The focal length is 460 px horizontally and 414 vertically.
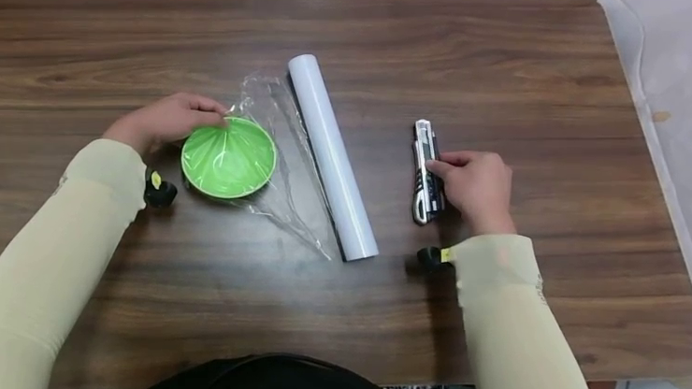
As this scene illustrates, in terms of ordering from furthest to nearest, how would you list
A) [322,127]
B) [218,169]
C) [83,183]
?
[322,127]
[218,169]
[83,183]

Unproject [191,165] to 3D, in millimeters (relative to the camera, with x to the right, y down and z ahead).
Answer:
(-181, -37, 515)

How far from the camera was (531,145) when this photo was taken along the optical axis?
0.672 metres

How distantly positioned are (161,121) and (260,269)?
233 mm

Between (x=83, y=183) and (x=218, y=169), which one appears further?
(x=218, y=169)

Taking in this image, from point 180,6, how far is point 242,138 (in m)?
0.269

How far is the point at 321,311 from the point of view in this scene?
0.563 metres

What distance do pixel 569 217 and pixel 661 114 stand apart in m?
0.198

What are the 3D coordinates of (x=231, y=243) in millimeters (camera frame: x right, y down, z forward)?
(-142, 67, 561)

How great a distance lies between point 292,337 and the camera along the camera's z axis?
548 millimetres

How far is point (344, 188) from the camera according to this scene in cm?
57.2

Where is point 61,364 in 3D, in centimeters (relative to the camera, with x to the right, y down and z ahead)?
(-32.0, 21.3, 50.0)

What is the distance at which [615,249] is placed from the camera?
2.147 ft

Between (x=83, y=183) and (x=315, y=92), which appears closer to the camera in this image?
(x=83, y=183)

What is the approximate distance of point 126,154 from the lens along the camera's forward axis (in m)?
0.423

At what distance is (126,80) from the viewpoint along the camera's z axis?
57.2 cm

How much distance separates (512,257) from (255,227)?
286mm

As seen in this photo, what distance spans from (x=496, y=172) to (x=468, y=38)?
0.273 meters

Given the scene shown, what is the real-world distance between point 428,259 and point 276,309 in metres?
0.187

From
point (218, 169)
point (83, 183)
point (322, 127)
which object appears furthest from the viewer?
point (322, 127)

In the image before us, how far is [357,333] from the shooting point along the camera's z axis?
564 mm

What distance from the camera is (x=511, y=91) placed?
677mm

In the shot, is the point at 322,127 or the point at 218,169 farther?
the point at 322,127
